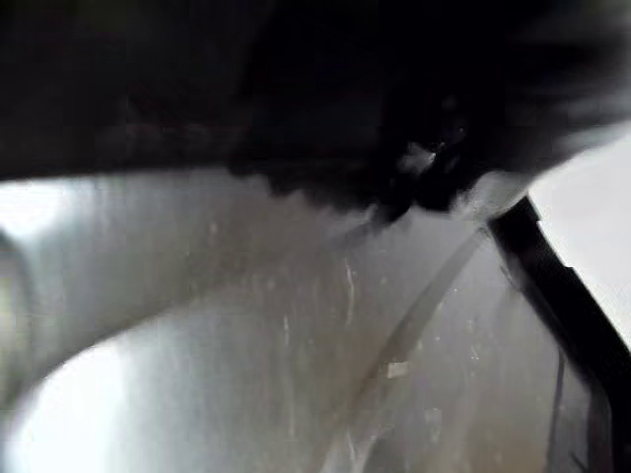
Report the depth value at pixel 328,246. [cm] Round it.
8 cm
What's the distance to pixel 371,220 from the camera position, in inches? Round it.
4 in
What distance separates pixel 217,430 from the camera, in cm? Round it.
5 cm
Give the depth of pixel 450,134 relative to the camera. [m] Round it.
0.09 m
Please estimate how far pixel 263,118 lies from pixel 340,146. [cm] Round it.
2 cm
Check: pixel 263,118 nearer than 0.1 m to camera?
yes
